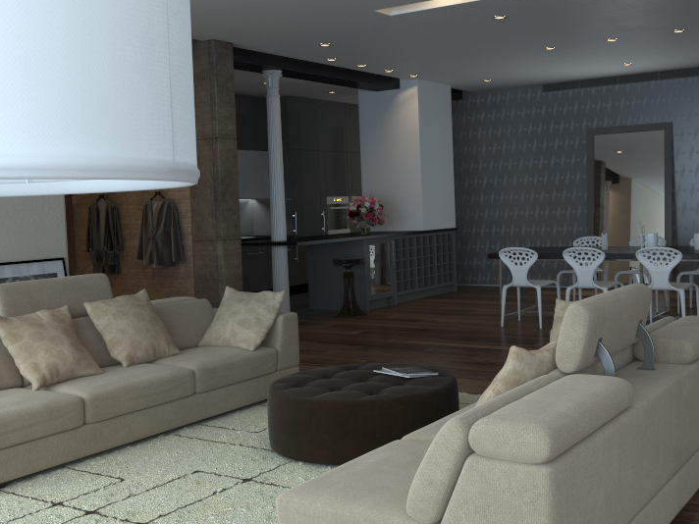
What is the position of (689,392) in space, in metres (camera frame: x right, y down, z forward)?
(1.42, 0.54, 3.57)

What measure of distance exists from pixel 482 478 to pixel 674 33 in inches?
302

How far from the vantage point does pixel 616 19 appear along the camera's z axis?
804 centimetres

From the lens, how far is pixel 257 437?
506cm

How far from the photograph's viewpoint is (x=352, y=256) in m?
10.9

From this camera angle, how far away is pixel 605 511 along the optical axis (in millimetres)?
2716

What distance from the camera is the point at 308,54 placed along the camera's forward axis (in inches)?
376

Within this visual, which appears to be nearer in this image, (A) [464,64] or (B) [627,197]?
(A) [464,64]

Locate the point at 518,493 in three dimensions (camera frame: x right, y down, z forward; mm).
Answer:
(474, 646, 2434)

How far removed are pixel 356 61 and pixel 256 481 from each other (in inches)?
266

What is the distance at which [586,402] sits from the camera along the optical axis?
2668 millimetres

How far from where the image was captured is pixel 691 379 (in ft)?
11.8

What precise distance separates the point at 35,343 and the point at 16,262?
2092mm

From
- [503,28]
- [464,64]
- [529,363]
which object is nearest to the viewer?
[529,363]

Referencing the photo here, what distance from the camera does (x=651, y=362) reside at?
3.59 m

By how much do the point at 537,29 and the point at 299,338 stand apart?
3.90 metres

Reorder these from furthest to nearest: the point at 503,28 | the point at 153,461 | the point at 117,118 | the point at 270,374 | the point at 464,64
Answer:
the point at 464,64
the point at 503,28
the point at 270,374
the point at 153,461
the point at 117,118

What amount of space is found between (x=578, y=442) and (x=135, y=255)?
7618 millimetres

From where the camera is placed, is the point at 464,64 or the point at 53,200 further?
the point at 464,64

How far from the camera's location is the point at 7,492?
4318 mm

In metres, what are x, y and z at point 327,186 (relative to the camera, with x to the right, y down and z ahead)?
(-0.35, -1.19, 13.81)

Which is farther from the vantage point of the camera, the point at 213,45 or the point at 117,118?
the point at 213,45

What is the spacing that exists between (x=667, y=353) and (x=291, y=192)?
979 centimetres
